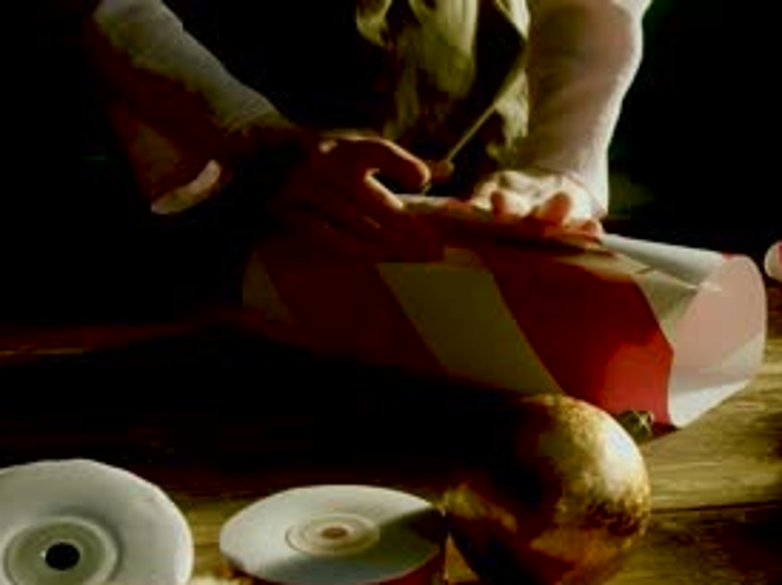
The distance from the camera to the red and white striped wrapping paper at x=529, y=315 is 1259 mm.
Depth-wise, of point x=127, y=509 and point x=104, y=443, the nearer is point x=127, y=509.
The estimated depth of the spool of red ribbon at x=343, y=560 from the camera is 985 mm.
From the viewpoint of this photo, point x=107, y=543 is 943 mm away.
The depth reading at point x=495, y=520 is 996 mm.
